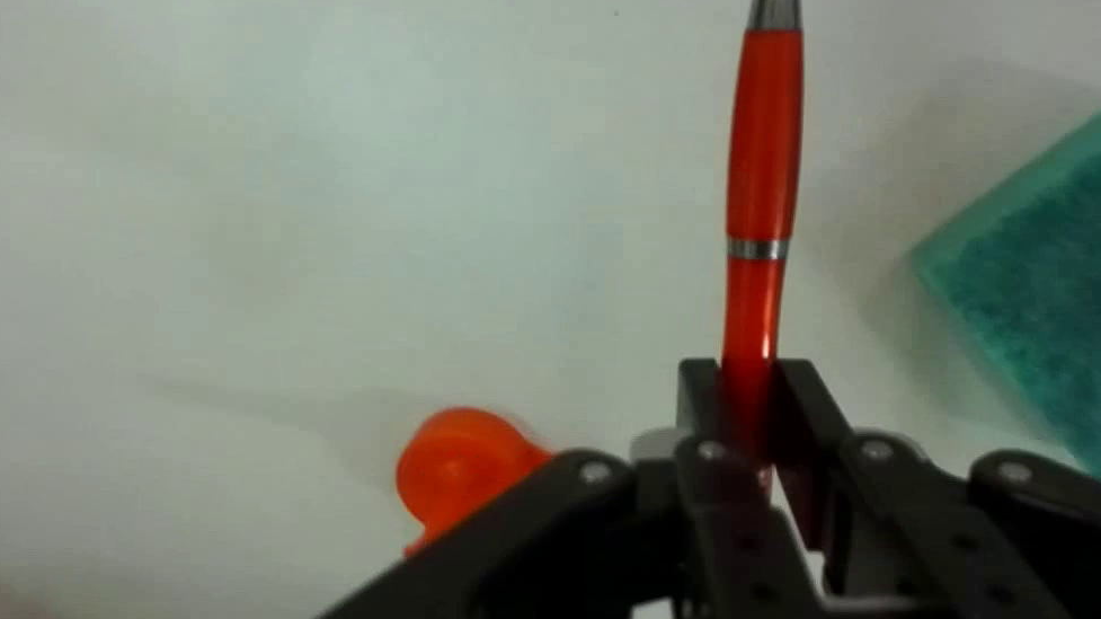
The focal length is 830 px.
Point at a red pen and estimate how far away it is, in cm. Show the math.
Position in the image: (764, 141)
Opposite edges: (727, 196), (796, 200)
Size in pixels = sqrt((796 - 727)**2 + (200 - 196)**2) = 69 px
Actual size ~ 1.2 cm
Depth = focal length * actual size / size in pixels = 830 * 1.2 / 69 = 14.4 cm
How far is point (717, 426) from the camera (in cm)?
13.7
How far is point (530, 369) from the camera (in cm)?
25.8
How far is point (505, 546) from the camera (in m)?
0.10
